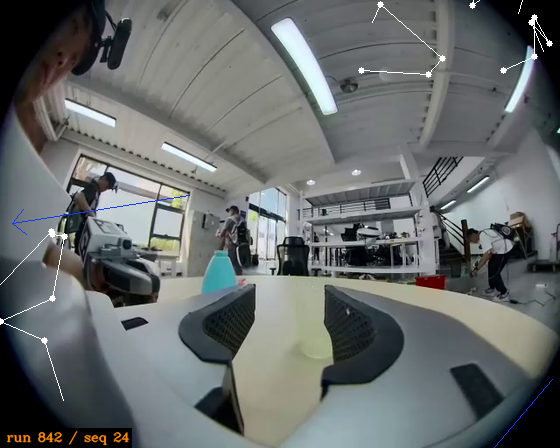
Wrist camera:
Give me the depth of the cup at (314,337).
0.18 meters

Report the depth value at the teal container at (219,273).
0.22 meters

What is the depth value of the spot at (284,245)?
2.02 meters

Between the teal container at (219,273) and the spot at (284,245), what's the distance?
1.82 meters

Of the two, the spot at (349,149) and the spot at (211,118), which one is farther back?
the spot at (349,149)

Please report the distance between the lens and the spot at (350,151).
2.44 meters

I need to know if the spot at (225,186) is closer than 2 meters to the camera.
no

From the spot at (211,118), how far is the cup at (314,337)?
2.75 meters

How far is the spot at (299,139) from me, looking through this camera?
2.25 meters

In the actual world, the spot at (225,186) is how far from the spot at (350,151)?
3.91 meters

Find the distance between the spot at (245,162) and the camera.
2.96 meters

